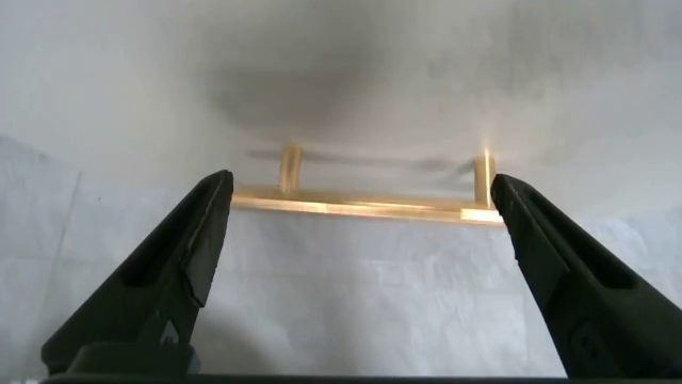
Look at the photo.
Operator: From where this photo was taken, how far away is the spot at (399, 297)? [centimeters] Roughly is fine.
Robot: Depth: 60 centimeters.
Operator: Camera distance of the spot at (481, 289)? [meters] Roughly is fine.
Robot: Around 0.60 meters.
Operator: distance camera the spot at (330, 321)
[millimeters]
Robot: I'd say 590 millimeters.
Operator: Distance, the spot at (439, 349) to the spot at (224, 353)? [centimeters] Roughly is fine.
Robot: About 36 centimeters.
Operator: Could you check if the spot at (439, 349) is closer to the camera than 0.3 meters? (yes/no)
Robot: no
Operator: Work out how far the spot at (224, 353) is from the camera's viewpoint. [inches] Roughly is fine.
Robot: Around 22 inches.
